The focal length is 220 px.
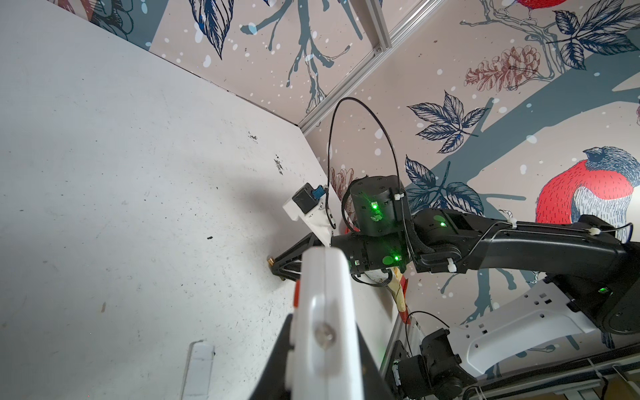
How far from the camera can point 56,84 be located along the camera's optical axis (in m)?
0.265

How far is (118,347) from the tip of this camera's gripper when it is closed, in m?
0.207

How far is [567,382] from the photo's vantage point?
1.852 feet

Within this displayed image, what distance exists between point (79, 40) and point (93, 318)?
0.368 meters

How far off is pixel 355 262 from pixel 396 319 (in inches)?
17.36

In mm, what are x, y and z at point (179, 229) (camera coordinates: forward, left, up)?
(288, 178, -41)

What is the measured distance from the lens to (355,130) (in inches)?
33.58

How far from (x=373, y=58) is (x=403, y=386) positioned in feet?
2.928

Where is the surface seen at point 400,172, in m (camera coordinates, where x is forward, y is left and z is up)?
(0.770, -0.279, 0.072)

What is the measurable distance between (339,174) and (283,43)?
0.448 metres

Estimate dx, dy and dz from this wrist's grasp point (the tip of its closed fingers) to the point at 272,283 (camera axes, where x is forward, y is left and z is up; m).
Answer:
(0.267, 0.073, -0.081)

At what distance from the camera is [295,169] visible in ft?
2.181

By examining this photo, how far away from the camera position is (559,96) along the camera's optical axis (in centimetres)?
57.6

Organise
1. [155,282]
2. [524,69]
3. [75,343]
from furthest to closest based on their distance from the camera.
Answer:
1. [524,69]
2. [155,282]
3. [75,343]

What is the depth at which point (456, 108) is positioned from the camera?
2.265ft

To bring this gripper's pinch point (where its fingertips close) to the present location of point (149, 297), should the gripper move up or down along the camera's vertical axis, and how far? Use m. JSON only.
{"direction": "down", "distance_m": 0.045}

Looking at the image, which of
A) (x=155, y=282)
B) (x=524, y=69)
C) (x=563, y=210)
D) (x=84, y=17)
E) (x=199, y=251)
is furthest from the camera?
(x=524, y=69)

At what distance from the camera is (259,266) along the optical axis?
35.7 centimetres

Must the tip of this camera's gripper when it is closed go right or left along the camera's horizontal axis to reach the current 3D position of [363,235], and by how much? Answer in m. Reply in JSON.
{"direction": "right", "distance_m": 0.065}

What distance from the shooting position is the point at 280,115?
32.91 inches

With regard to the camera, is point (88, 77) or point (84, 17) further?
point (84, 17)

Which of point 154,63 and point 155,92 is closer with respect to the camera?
point 155,92

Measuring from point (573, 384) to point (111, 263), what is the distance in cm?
97.7

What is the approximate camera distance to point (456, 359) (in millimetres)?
398

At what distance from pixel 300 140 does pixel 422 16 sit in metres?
0.547

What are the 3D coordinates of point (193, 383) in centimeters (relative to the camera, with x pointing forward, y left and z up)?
(21.6, 12.0, -16.9)

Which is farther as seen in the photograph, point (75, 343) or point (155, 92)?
point (155, 92)
